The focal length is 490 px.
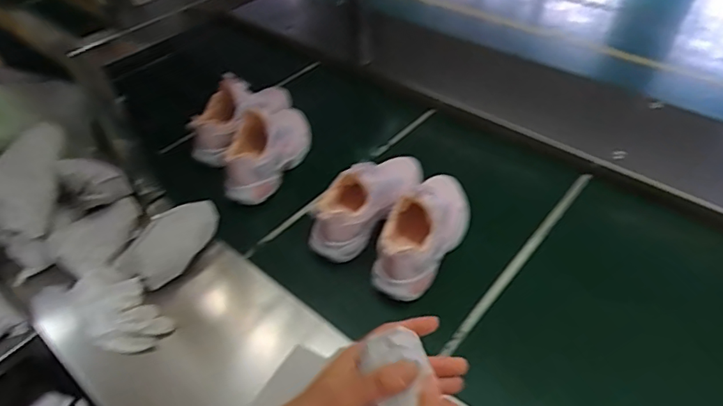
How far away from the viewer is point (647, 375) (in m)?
0.551

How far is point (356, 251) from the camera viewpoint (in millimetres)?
694

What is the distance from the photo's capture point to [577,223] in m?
0.702

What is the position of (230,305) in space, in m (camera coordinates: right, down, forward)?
(-0.171, 0.133, 0.633)

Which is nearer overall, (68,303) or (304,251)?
(68,303)

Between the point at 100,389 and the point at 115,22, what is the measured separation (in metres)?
0.495

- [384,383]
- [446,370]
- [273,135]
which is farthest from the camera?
[273,135]

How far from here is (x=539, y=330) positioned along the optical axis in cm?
59.6

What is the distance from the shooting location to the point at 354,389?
331 mm

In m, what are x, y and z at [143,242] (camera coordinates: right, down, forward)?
(-0.285, 0.052, 0.636)

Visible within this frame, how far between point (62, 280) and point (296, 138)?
412 mm

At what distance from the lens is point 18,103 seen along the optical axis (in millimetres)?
710

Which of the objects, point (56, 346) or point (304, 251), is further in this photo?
point (304, 251)

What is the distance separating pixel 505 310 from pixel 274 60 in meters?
0.980

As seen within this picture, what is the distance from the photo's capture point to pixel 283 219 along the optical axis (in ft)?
2.509

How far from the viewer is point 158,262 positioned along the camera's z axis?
0.635 m

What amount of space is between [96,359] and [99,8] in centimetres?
46.6

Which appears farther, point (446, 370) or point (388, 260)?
point (388, 260)

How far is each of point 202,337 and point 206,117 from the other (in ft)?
1.238

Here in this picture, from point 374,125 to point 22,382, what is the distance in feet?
2.610

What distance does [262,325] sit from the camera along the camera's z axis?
631 millimetres

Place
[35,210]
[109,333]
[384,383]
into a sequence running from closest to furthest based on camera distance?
[384,383] → [109,333] → [35,210]

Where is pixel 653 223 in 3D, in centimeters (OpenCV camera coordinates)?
(41.0, 2.9, 68.4)
